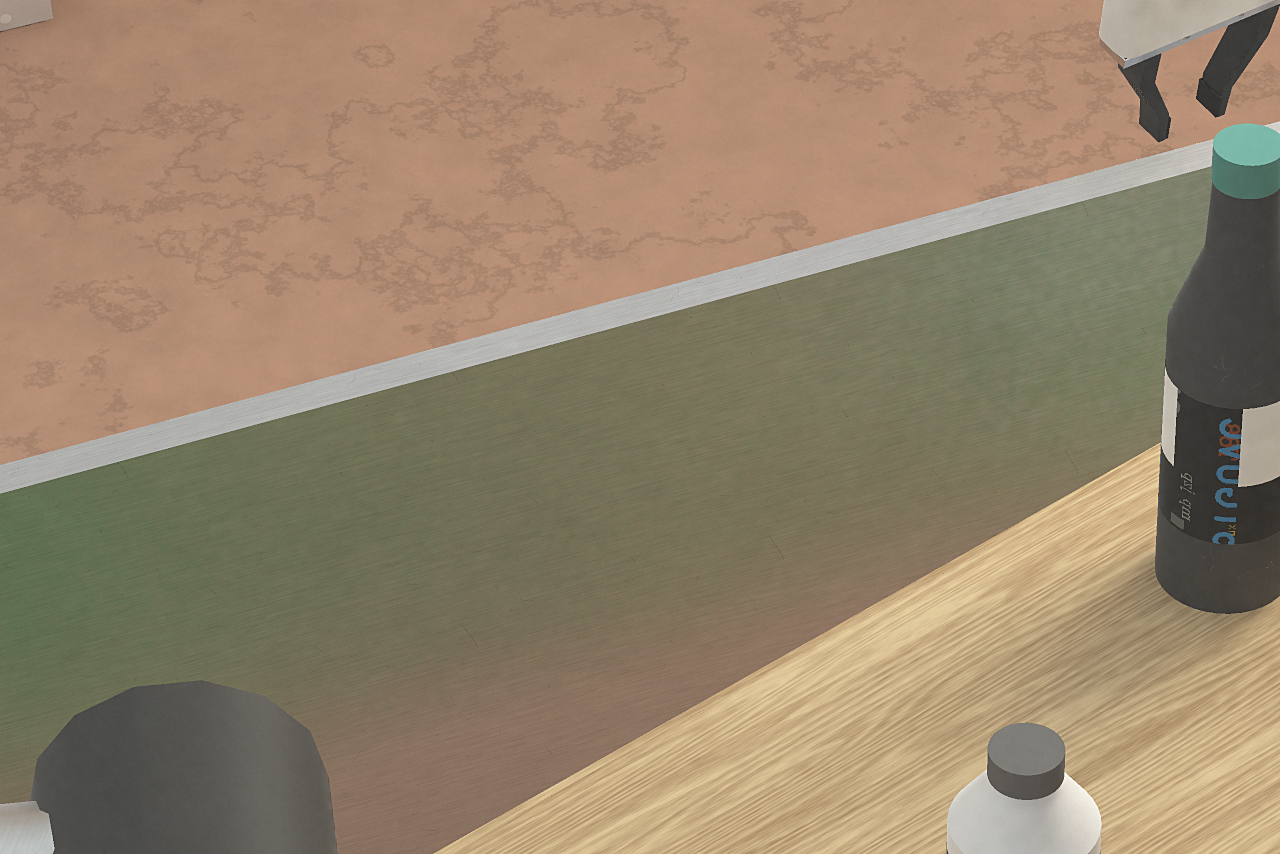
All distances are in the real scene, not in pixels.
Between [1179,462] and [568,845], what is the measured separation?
12.33 inches

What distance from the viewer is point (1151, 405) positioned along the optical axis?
243.3cm

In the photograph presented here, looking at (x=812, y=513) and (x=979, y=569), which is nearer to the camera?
(x=979, y=569)

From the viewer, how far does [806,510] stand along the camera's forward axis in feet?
7.818

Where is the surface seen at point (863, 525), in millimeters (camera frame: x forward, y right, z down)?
(2404, 113, 50)

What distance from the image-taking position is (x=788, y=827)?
1.997 metres

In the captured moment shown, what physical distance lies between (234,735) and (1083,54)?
8.917 ft

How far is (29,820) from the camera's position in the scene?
153.3 centimetres

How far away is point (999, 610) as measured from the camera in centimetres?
210.0

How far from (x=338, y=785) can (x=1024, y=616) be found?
0.430 m

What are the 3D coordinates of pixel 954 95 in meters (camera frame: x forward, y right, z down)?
(4.124, 0.272, -0.286)

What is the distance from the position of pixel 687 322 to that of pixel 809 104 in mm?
1858

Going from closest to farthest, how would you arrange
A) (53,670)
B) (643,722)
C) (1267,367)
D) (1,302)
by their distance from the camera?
(1267,367), (53,670), (643,722), (1,302)

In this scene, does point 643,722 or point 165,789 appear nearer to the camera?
point 165,789

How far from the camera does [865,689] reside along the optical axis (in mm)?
2063

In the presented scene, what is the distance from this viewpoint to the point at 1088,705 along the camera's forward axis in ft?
6.728

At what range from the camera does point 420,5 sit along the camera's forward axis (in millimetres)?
4256
